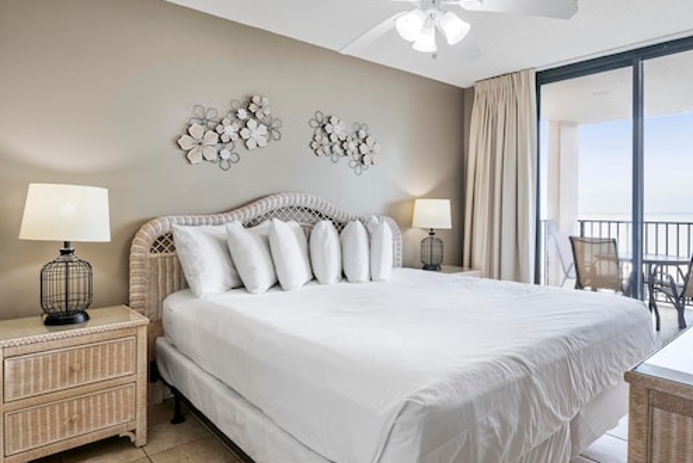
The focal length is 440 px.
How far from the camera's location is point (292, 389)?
1.65m

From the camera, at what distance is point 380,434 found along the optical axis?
127 cm

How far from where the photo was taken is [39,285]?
266 centimetres

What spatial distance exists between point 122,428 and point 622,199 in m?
4.14

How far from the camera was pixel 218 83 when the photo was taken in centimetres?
323

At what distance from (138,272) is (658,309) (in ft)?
17.2

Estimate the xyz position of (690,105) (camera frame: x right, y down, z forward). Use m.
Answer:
(3.21, -1.17, 3.83)

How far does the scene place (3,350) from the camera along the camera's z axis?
207 centimetres

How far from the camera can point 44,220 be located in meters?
2.24

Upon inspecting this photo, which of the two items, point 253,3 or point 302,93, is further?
point 302,93

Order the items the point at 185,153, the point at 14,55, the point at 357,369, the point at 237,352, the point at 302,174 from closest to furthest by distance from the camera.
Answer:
the point at 357,369 < the point at 237,352 < the point at 14,55 < the point at 185,153 < the point at 302,174

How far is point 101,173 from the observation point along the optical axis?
2.83 meters

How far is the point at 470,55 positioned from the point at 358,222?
1.44 m

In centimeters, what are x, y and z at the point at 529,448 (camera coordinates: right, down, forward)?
(64, 75, 150)

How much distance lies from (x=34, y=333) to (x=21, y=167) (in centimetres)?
99

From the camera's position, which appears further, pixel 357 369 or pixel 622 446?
pixel 622 446

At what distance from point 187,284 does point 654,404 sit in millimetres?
2735

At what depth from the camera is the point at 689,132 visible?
3.64 m

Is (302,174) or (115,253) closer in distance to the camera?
(115,253)

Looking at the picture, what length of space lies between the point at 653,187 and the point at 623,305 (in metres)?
2.01

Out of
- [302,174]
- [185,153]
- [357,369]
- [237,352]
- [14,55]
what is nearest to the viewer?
[357,369]

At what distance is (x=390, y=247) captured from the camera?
3.40 metres

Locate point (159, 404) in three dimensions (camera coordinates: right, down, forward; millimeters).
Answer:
(-1208, 1125, 3006)
